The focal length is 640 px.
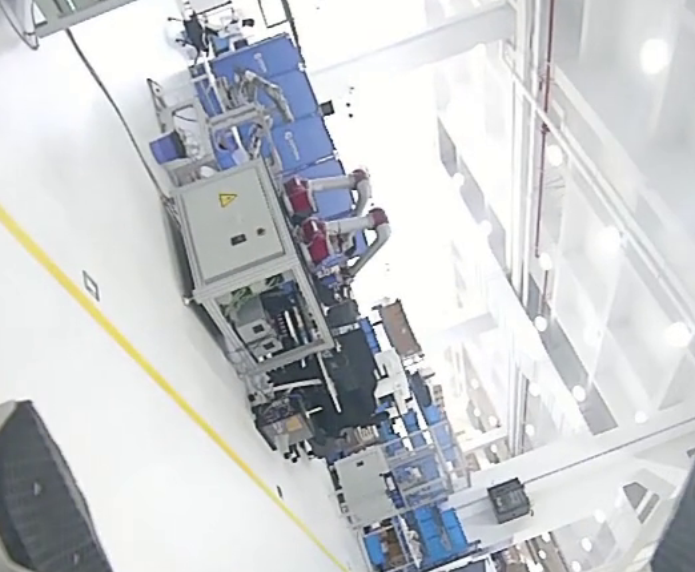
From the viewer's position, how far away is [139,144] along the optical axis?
5.389 meters

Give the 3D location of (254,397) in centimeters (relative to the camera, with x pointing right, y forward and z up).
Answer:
(-81.0, 555.2, -95.8)

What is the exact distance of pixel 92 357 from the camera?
2.847 metres

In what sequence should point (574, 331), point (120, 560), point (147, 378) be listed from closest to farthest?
point (120, 560), point (147, 378), point (574, 331)

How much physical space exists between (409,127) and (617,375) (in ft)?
14.922

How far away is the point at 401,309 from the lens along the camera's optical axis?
908.4 cm

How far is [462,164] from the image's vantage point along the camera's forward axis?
951.2 cm

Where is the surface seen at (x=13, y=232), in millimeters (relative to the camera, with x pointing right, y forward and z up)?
(-1303, 2639, 203)

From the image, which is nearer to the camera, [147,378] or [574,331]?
[147,378]

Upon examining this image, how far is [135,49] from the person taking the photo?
6.797 m

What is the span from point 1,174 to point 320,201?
324.1 cm

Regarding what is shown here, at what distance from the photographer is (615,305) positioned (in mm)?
8324

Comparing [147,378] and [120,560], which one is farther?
[147,378]

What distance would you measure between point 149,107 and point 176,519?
14.785ft

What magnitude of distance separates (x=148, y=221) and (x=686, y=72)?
17.212 feet

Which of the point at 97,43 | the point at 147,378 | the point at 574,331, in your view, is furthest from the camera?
the point at 574,331

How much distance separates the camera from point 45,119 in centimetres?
356.0

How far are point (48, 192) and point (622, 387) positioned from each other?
7.912m

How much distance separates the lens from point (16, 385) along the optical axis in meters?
2.148

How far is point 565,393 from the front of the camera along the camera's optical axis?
30.035ft

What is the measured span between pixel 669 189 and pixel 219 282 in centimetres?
486.8

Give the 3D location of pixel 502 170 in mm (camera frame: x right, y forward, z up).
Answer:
(2214, 9445, 1619)
